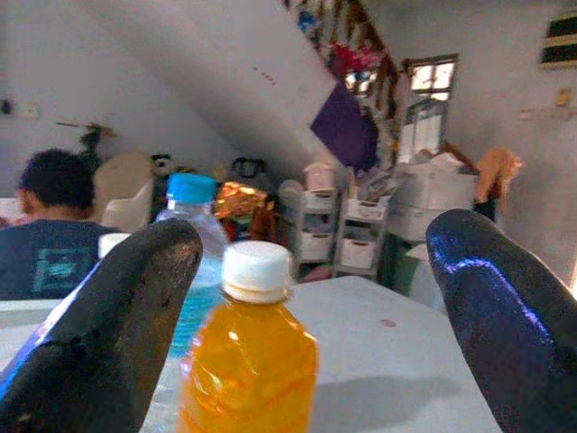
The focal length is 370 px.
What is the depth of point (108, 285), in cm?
6.2
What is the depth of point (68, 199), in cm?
91.1
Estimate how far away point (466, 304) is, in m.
0.078
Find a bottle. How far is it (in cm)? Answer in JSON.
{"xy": [248, 362], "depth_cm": 14.6}
